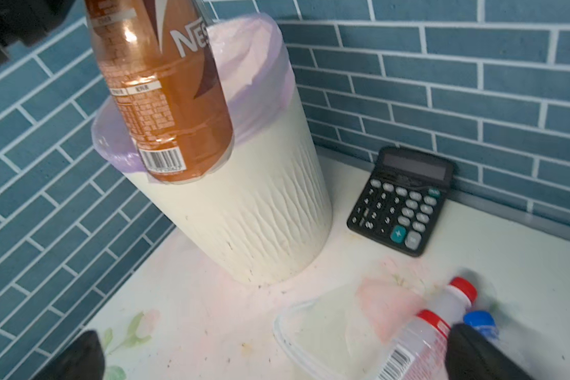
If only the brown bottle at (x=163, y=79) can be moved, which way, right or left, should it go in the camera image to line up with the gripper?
Right.
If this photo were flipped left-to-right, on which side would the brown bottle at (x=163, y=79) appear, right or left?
Right.
